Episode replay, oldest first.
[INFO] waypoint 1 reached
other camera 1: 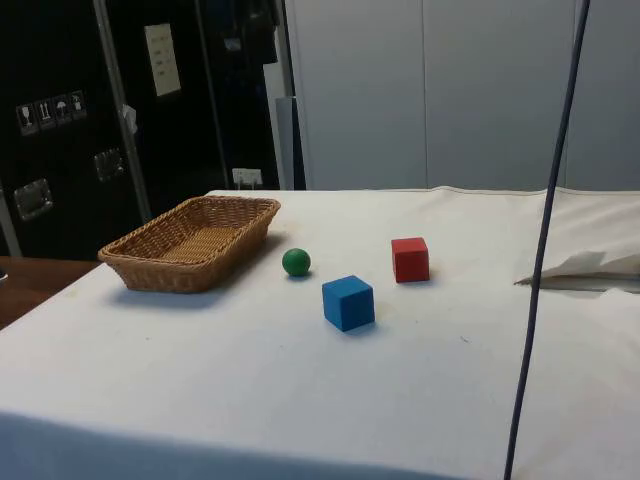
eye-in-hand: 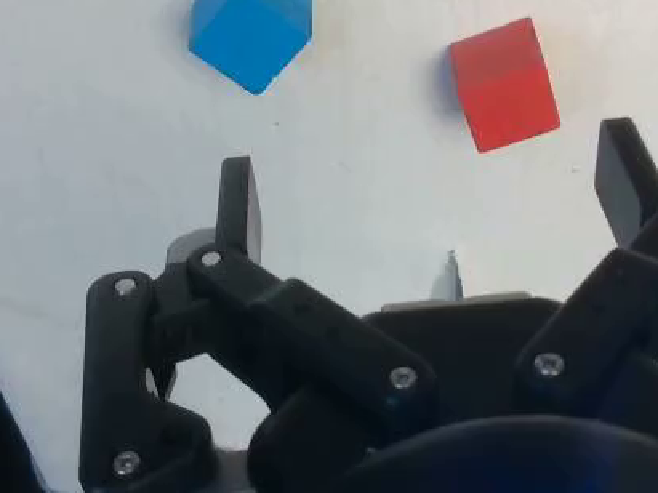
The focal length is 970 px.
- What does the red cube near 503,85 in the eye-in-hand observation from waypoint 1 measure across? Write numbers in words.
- Fifty millimetres
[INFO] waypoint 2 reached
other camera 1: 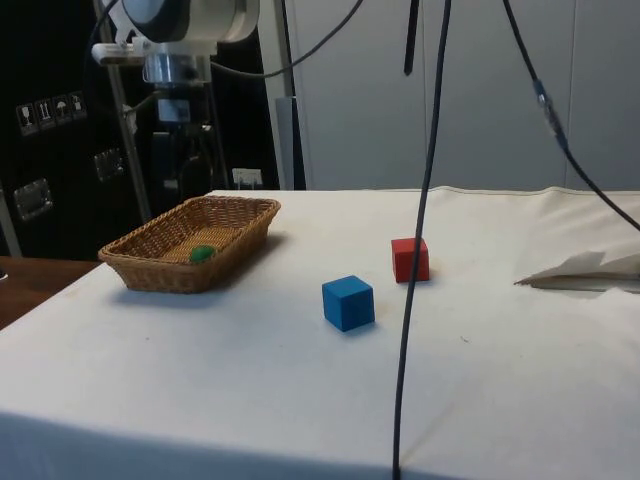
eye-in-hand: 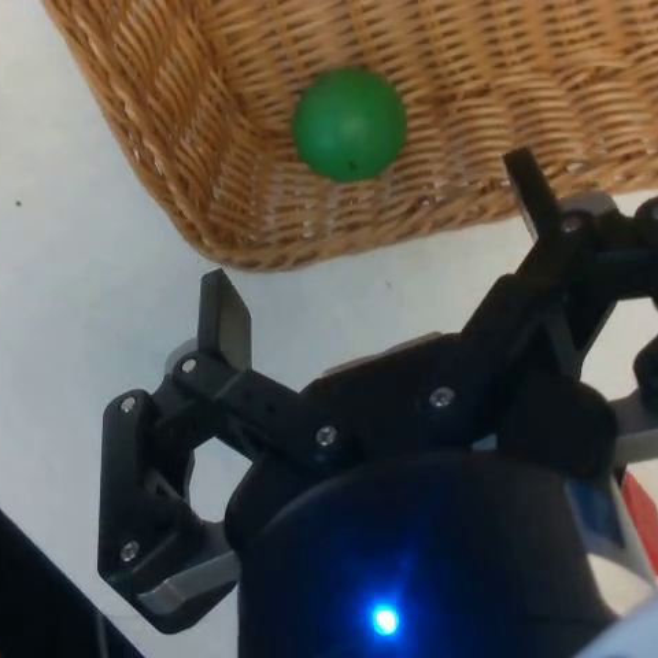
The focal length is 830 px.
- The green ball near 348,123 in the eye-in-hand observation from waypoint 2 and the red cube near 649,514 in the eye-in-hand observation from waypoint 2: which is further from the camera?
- The red cube
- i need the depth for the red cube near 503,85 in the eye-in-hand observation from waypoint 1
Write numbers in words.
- Five hundred forty-six millimetres
